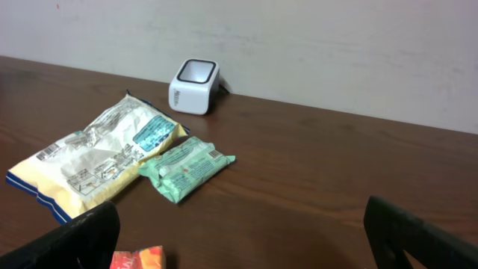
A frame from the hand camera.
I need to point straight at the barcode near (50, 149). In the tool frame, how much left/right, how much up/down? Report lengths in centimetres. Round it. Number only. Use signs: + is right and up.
[-23, -7]
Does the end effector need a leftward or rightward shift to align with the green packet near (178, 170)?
left
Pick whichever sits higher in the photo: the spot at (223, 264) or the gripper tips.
the gripper tips
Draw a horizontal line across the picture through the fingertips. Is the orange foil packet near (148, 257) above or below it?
below
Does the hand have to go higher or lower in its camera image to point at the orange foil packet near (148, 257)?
down
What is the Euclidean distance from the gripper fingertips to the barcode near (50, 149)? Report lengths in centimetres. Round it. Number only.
30
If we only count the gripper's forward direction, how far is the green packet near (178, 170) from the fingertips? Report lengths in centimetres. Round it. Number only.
20
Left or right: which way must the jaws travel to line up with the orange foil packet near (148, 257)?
left
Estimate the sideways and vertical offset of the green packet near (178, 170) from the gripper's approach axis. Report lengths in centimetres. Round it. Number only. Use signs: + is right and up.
[-8, -11]
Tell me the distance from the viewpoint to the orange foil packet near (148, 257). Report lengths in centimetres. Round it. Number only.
21
